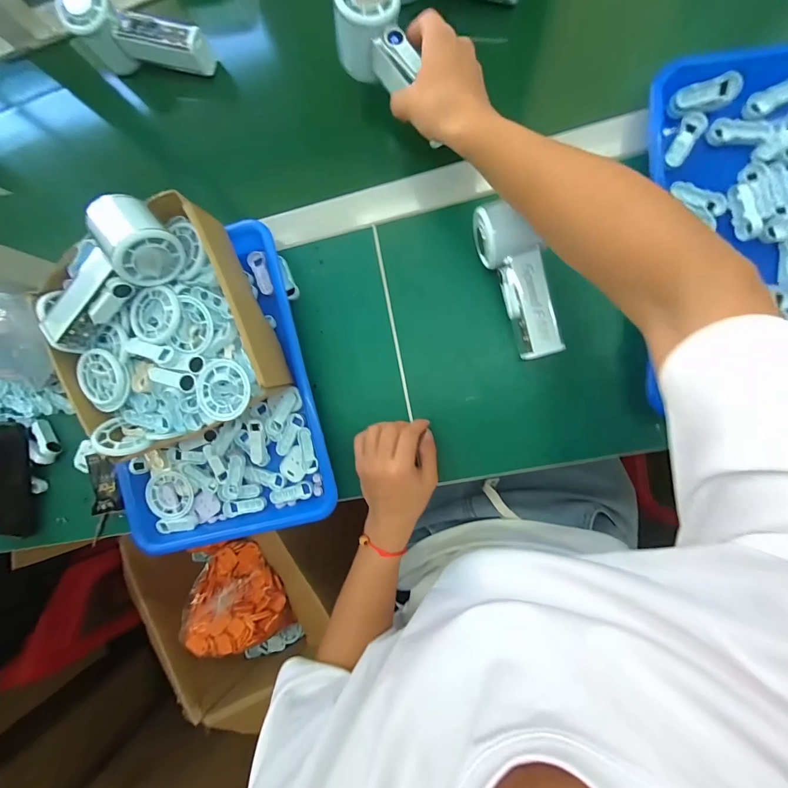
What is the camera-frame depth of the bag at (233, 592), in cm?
69.5
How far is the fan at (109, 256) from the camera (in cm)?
32.1
